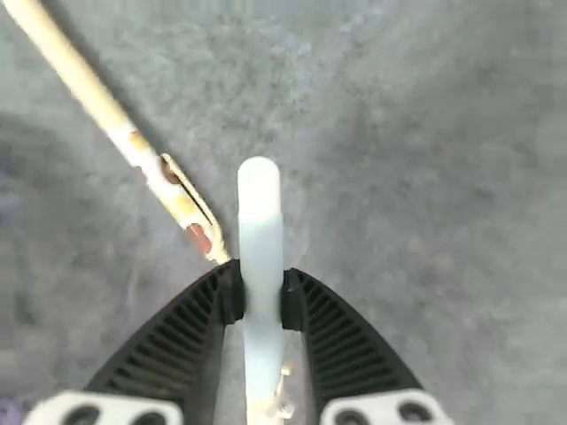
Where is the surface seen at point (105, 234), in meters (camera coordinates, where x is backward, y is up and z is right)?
(-0.184, -0.010, -0.085)

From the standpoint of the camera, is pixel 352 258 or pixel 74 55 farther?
pixel 352 258

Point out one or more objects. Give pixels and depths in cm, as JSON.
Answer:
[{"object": "single white tube", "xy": [259, 213], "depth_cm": 11.0}]

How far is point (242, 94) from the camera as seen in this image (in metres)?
0.17

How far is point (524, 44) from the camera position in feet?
0.57

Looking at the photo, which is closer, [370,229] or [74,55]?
[74,55]

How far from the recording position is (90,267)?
18.7 centimetres

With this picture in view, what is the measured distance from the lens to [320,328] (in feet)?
0.34

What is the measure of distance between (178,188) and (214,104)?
0.131 feet

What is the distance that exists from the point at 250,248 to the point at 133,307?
0.10 metres

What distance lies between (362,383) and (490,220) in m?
0.14

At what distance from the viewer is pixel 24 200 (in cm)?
17.8

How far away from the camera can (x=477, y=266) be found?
0.20 metres

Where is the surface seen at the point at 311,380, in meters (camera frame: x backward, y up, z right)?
(-0.085, -0.036, 0.004)

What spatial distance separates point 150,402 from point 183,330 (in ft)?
0.08

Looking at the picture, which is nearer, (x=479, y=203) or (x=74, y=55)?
(x=74, y=55)

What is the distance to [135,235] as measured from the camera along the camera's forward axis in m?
0.18

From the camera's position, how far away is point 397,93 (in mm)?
176
